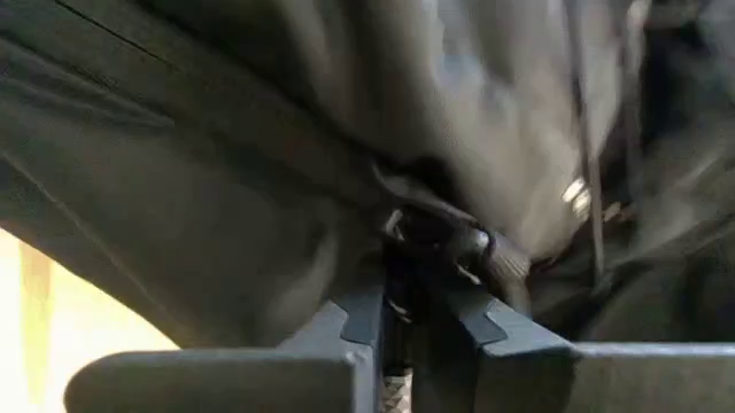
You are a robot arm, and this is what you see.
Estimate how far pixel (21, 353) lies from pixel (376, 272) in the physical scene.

14.3 cm.

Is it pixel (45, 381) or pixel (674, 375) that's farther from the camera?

Pixel (45, 381).

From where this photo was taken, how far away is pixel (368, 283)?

8.3 cm.

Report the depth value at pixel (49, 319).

14.0 cm.

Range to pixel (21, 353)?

13.6 cm.

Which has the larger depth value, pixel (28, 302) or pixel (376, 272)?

Pixel (28, 302).

